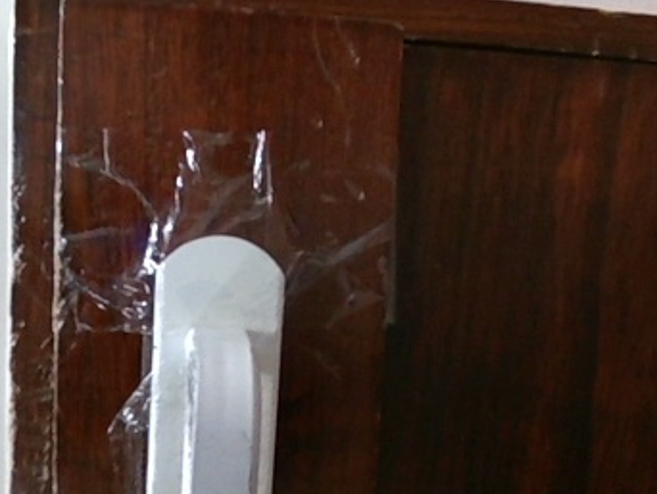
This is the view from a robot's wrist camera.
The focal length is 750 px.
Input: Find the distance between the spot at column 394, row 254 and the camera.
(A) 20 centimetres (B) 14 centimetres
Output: (A) 20 centimetres
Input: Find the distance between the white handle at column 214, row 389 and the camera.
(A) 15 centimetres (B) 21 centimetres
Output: (A) 15 centimetres
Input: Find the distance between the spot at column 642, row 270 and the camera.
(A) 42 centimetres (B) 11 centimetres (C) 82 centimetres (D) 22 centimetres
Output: (D) 22 centimetres
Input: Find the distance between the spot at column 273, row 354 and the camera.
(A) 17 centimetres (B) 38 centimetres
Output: (A) 17 centimetres
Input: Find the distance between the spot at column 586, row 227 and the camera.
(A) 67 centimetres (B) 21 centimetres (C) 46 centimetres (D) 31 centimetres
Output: (B) 21 centimetres
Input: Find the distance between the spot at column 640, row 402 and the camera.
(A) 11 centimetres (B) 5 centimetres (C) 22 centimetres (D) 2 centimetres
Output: (C) 22 centimetres
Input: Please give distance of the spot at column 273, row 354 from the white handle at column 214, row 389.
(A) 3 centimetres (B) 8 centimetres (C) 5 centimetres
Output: (A) 3 centimetres
